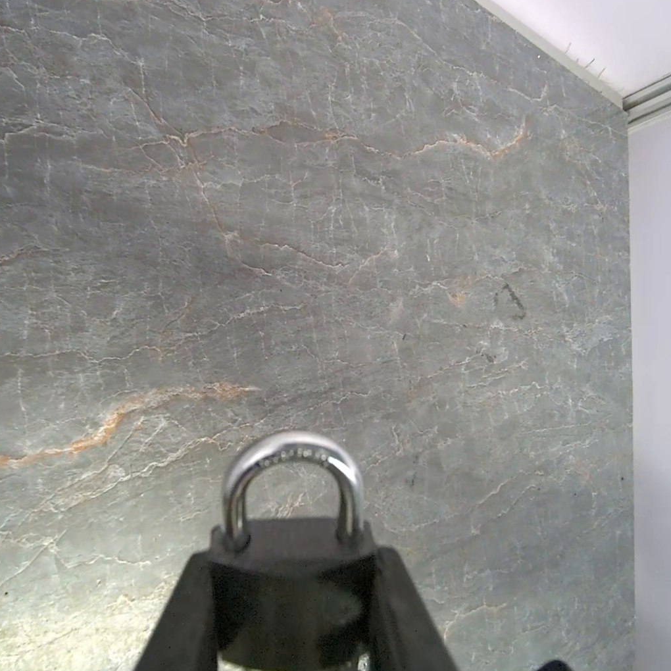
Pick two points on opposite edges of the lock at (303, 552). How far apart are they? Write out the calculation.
Actual size ≈ 3.1 cm
Edges: (211, 547), (375, 556)
Size in pixels = √((375 − 211)² + (556 − 547)²) = 164 px
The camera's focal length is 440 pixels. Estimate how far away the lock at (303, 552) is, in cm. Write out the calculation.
Depth = focal length × actual size / size in pixels = 440 × 3.1 / 164 = 8.3 cm
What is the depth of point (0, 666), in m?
0.234
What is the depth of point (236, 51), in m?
0.330
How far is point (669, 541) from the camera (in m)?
0.511
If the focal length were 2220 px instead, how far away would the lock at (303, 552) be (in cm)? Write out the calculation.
Depth = focal length × actual size / size in pixels = 2220 × 3.1 / 164 = 42.0 cm
